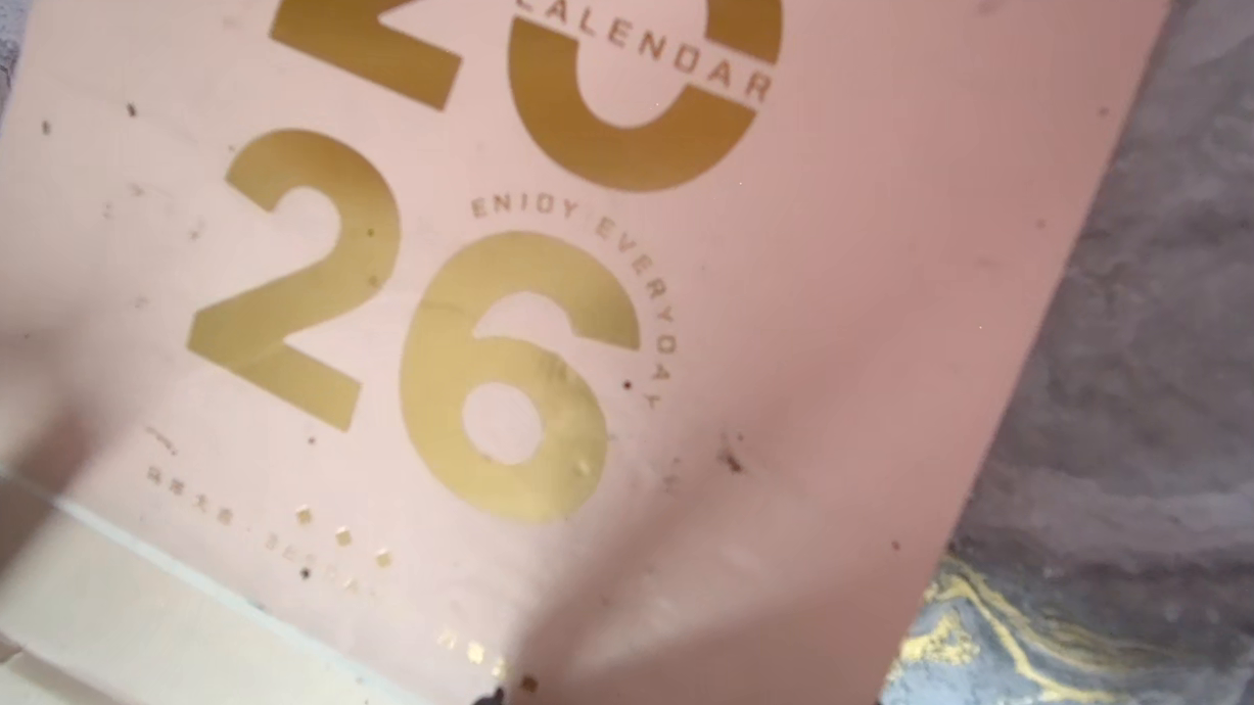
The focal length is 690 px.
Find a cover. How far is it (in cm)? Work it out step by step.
Pixel: (530, 166)
Edge pixels: (36, 1), (1004, 405)
Size in pixels = √((1004 − 36)² + (405 − 1)²) = 1049 px
Physical size ≈ 14.5 cm
Distance = focal length × physical size ÷ size in pixels = 690 × 14.5 ÷ 1049 = 9.5 cm
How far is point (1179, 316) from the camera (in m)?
0.095
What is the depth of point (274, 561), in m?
0.103
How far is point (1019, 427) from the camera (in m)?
0.108
